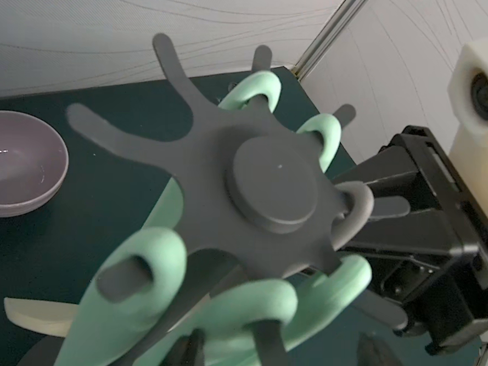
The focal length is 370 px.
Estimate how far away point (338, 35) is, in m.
0.88
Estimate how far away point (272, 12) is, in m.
0.71
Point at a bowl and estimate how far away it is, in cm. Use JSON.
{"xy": [0, 152], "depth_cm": 42.3}
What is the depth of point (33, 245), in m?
0.42
